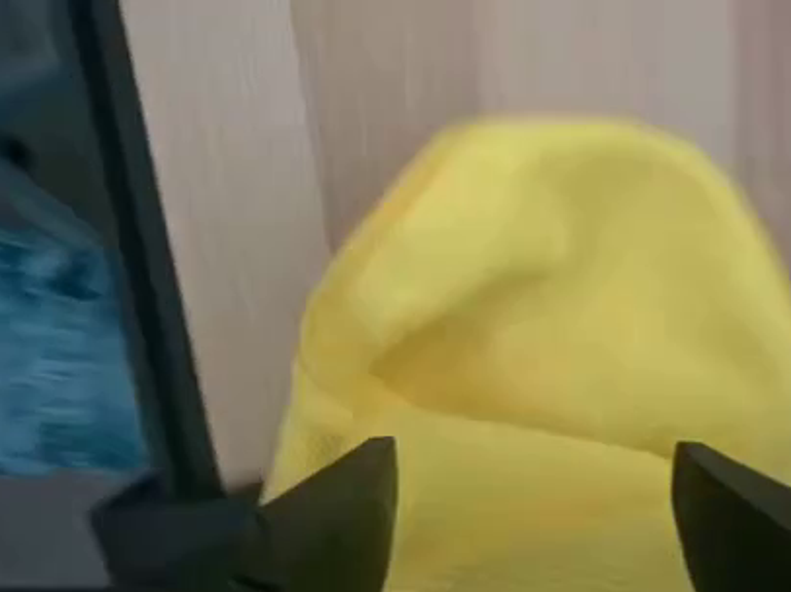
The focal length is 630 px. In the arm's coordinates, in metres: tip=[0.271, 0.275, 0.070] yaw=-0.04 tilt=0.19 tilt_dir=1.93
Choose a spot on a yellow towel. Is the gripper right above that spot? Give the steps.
Yellow towel: pixel (558, 330)
Where the gripper would land: (539, 381)
Offset right in the picture ≈ 0.004 m
Offset up in the picture ≈ 0.013 m
Picture right, in the arm's axes = (cos(yaw), sin(yaw)) = (cos(-0.04), sin(-0.04)) = (0.999, -0.040)
Picture up, in the arm's axes = (-sin(yaw), cos(yaw)) = (0.040, 0.999)
Move = offset right × picture right + offset up × picture up = 0.004 × (0.999, -0.040) + 0.013 × (0.040, 0.999) = (0.005, 0.013) m
Target = tip + move = (0.271, 0.275) + (0.005, 0.013) = (0.276, 0.288) m
Distance to move = √(0.005² + 0.013²) = 0.014 m
Lined up (within 0.02 m)? 0.014 < 0.02, so yes
